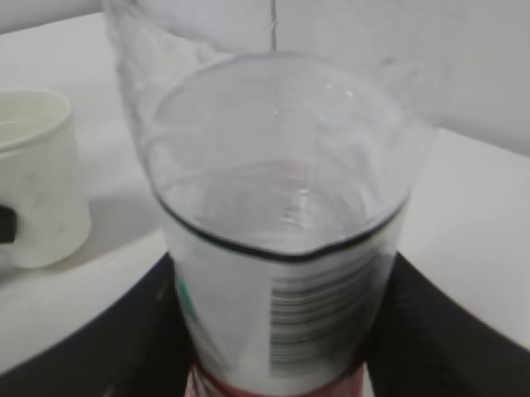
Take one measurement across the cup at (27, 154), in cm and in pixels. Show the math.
Real size ≈ 11.4 cm
Endpoints: (16, 91), (48, 265)
Size in the image = √((48 − 16)² + (265 − 91)²) = 177 px
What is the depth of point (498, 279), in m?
0.262
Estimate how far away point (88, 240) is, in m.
0.311
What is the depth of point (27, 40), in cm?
73.3
